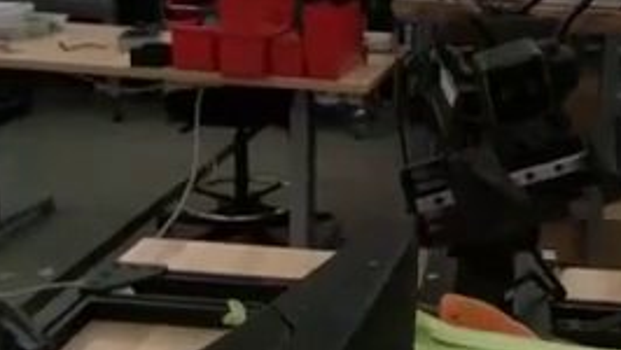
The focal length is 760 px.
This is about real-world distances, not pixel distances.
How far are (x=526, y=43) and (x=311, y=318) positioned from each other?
0.47 m

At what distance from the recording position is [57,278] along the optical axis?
2829 mm

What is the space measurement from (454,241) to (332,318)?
1.418 ft

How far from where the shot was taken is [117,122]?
182.92 inches

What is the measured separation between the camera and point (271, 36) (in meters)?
2.23

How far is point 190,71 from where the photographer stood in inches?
90.16

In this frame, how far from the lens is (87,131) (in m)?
4.44

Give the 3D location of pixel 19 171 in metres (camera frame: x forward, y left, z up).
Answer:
(3.861, 1.310, 0.027)

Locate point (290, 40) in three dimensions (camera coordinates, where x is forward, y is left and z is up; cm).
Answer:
(225.5, 5.0, 39.4)

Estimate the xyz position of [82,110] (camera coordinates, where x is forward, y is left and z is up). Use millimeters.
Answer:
(4855, 1312, 394)

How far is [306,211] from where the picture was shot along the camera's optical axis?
8.965 ft

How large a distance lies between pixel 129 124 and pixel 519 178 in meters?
4.27

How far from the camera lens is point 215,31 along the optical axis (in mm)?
2247

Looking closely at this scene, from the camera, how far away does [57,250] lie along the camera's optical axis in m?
3.03

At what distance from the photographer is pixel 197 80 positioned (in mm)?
2260

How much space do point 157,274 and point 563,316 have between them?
0.40 m
